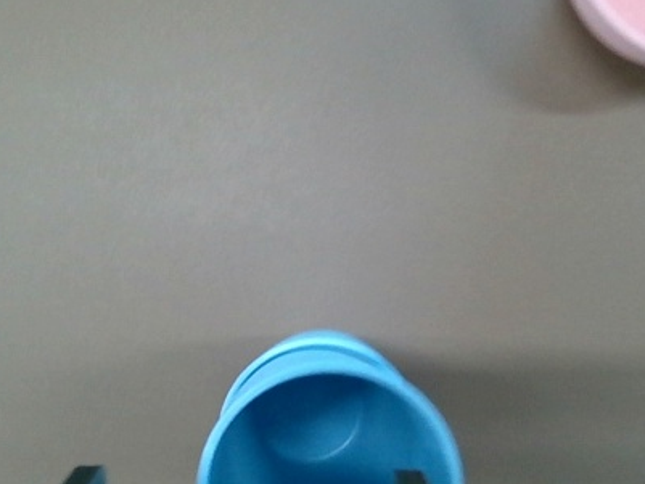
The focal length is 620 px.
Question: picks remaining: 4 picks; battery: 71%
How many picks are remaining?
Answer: There are 4 picks remaining.

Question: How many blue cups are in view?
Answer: One blue cup

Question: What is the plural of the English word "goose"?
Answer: The plural of "goose" is "geese".

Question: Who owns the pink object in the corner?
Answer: I can't tell from the photo who owns it.

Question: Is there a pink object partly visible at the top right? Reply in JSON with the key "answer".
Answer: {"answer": "yes"}

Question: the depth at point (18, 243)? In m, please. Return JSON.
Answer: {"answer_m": 0.346}

